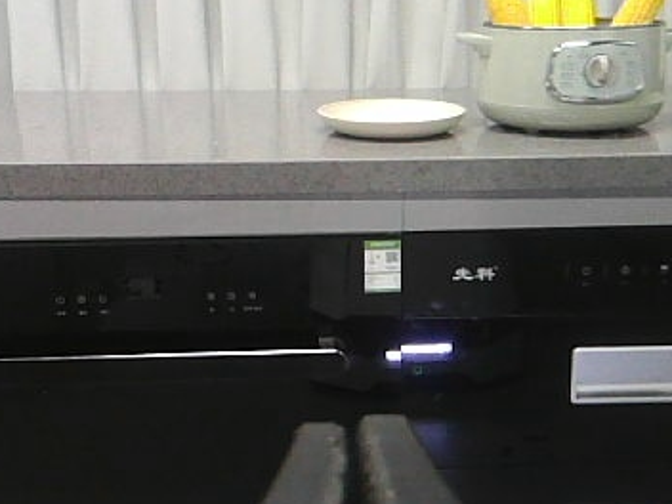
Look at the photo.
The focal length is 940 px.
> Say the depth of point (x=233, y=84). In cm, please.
168.0 centimetres or so.
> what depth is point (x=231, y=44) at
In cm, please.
It's about 165.6 centimetres away.
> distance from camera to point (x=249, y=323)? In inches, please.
Somewhere near 43.4 inches.
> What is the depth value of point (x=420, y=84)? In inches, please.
66.7 inches from the camera.
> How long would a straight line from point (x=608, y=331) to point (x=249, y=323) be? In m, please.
Just about 0.424 metres.
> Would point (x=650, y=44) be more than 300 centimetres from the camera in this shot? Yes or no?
No.
